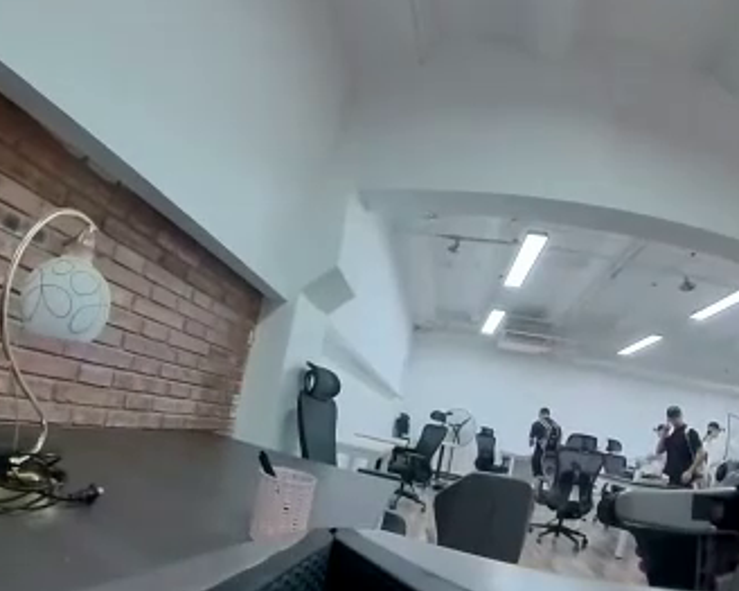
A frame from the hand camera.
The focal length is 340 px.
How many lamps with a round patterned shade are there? One
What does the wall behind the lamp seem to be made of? Reddish-brown brick
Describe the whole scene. This is an open office with white walls, bright ceiling lights and many dark swivel chairs. In the foreground is a dark desk with a lamp, a bundle of cable and a pink cup-shaped container. A few people are standing in the background on the right.
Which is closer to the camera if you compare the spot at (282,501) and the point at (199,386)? The spot at (282,501) is the nearer one.
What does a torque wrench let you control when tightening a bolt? How much turning force is applied
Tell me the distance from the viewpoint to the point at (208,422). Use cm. Around 125 cm.
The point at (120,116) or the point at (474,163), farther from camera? the point at (474,163)
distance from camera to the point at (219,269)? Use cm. Maybe 131 cm.
